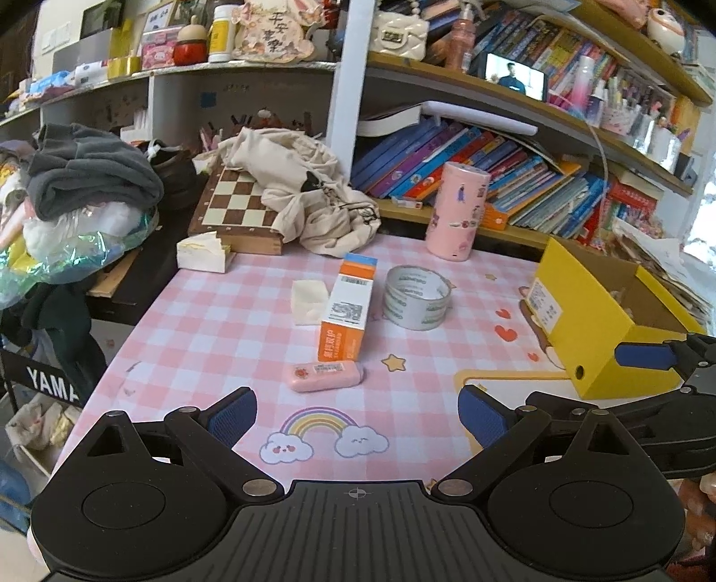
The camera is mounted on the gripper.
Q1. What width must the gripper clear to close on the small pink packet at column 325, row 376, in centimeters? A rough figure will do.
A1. 3 centimeters

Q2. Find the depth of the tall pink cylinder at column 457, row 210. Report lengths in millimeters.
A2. 521 millimeters

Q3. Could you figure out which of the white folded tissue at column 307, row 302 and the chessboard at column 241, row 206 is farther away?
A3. The chessboard

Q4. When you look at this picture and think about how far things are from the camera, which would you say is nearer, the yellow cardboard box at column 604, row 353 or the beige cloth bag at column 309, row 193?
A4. The yellow cardboard box

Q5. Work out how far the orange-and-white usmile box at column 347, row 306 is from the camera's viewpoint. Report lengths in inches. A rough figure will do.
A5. 13 inches

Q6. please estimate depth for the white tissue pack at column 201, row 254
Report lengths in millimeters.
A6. 423 millimeters

